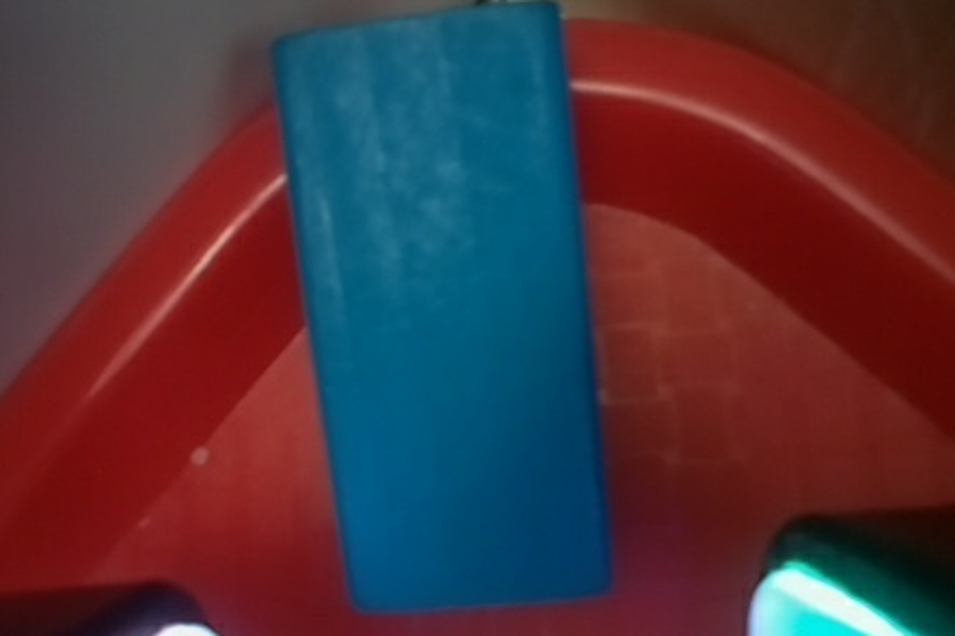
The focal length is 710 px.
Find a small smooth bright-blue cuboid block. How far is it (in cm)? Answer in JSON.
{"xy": [427, 126], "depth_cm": 7.2}
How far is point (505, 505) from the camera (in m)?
0.075
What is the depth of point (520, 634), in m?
0.086
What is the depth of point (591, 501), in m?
0.074
